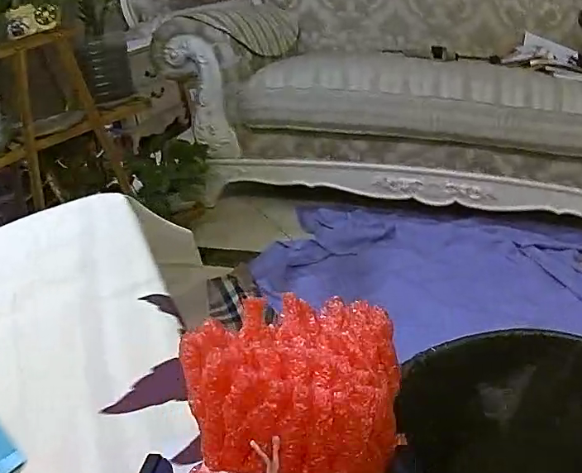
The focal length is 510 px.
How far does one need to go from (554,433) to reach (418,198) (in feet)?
4.363

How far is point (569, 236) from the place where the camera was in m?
1.451

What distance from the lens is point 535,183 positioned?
56.75 inches

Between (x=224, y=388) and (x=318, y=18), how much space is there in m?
2.163

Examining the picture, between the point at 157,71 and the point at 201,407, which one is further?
the point at 157,71

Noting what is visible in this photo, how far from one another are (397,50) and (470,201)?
764mm

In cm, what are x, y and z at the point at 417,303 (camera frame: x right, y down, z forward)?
(31.8, 16.0, 123.8)

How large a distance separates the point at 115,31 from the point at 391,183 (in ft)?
3.242

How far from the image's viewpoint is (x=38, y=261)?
32.2 centimetres

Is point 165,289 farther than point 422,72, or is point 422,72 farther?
point 422,72

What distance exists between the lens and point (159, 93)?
2639 mm

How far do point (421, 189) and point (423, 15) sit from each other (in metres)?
0.822

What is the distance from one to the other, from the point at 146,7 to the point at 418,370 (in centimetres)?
315.1

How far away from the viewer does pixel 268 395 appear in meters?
0.091

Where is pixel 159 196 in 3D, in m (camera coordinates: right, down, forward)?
(-0.406, -0.133, 1.547)

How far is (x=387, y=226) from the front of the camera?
5.135ft

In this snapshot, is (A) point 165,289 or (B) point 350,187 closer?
(A) point 165,289

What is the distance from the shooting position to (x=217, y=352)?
0.318ft

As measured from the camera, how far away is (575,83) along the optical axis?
1342mm

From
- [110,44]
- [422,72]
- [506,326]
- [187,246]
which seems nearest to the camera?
[187,246]

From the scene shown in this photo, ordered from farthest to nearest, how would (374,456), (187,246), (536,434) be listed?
1. (187,246)
2. (536,434)
3. (374,456)

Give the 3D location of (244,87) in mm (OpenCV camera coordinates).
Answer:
(-148, -497, 1622)

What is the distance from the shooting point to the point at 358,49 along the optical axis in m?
1.989
